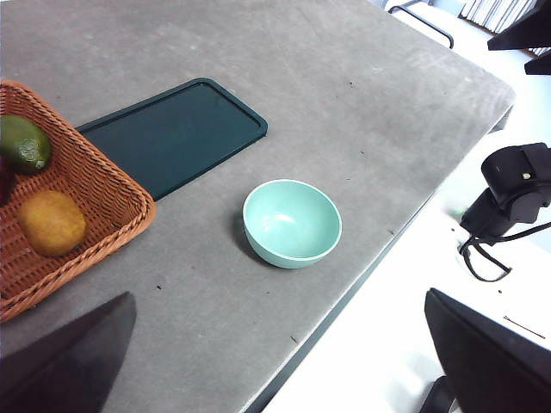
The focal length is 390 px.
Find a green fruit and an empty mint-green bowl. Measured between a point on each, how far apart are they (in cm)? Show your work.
Green fruit: pixel (23, 143), depth ~ 43.9 cm
Empty mint-green bowl: pixel (292, 222), depth ~ 51.9 cm
Gap in the image plane ~ 31.7 cm
Depth gap = 51.9 - 43.9 = 8.0 cm
Total distance = sqrt(gap in the image plane**2 + depth gap**2) = sqrt(31.7**2 + 8.0**2) = 32.7 cm
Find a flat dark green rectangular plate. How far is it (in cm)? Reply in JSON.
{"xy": [173, 132], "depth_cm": 57.9}
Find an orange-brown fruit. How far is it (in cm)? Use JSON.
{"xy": [52, 222], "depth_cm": 39.3}
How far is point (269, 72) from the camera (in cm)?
73.6
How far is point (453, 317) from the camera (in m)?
0.103
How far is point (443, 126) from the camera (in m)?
0.749
